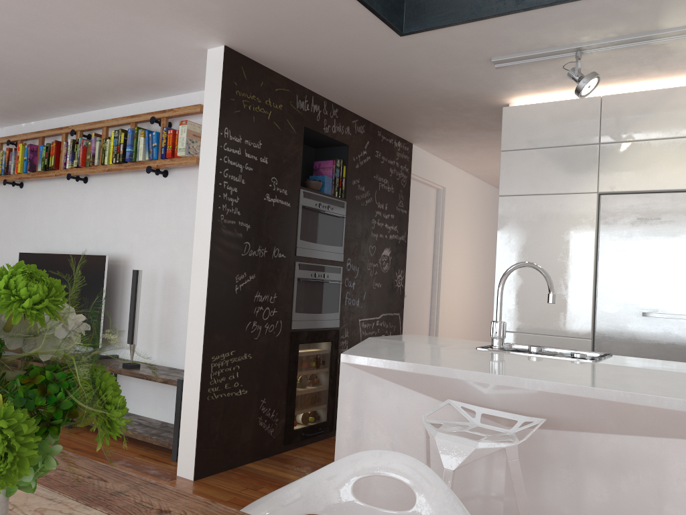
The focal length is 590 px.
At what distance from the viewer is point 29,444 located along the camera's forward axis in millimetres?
607

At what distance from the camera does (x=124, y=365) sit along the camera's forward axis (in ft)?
13.6

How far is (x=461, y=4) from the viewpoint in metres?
2.98

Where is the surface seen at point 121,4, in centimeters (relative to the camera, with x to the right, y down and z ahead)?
(-113, -129, 302)

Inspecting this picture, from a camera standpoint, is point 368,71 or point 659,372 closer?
point 659,372

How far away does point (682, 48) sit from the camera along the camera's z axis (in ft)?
10.3

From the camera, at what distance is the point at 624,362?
242 cm

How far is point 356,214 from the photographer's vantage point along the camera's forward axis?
4721 mm

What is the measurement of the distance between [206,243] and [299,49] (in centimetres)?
126

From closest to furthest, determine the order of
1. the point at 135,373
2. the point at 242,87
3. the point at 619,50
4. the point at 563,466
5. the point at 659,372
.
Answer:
1. the point at 563,466
2. the point at 659,372
3. the point at 619,50
4. the point at 242,87
5. the point at 135,373

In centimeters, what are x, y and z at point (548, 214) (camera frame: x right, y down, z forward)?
(134, -28, 387)

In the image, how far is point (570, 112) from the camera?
152 inches

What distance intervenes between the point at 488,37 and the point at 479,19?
236mm

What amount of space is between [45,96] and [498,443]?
14.7ft

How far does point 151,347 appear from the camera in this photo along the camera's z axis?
443 cm

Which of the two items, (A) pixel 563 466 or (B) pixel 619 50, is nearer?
(A) pixel 563 466

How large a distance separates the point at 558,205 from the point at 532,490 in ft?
7.38

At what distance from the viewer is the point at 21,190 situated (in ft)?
18.3

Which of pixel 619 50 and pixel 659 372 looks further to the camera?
pixel 619 50

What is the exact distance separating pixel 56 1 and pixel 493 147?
3782 mm

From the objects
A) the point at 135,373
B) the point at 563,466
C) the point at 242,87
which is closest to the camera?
the point at 563,466

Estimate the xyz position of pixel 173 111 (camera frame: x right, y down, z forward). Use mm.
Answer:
(-1220, -1046, 4266)

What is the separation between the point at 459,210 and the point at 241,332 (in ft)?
11.8
